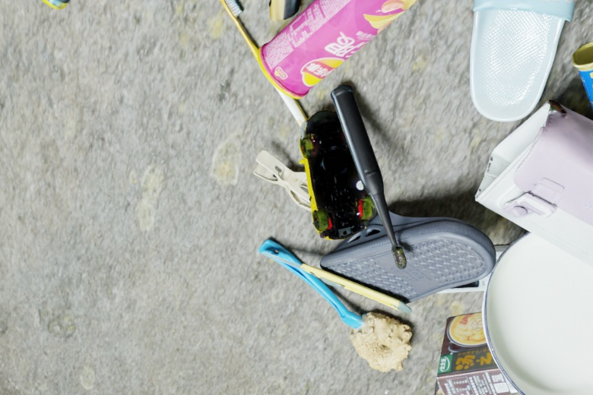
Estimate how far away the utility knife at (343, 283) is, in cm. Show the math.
Edges: (288, 262), (410, 311)
Actual size across the line of sight ≈ 16.4 cm
Apparent size = √((410 - 288)² + (311 - 262)²) = 131 px
Focal length ≈ 700 px
Depth = focal length × actual size / apparent size = 700 × 16.4 / 131 = 87.6 cm
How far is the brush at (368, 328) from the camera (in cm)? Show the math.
Edges: (270, 238), (398, 370)
Actual size across the line of sight ≈ 24.5 cm
Apparent size = √((398 - 270)² + (370 - 238)²) = 184 px
Depth = focal length × actual size / apparent size = 700 × 24.5 / 184 = 93.2 cm
